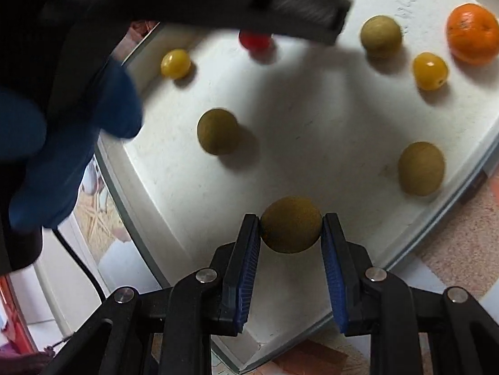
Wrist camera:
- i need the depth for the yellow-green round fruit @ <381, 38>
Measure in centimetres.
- Roughly 13.8 centimetres.
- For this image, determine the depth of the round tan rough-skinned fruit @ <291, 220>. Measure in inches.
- Roughly 4.3 inches.
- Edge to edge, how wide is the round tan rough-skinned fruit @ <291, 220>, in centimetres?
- Roughly 2.5 centimetres.
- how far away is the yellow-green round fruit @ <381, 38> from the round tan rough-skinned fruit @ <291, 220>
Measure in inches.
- Roughly 4.3 inches.
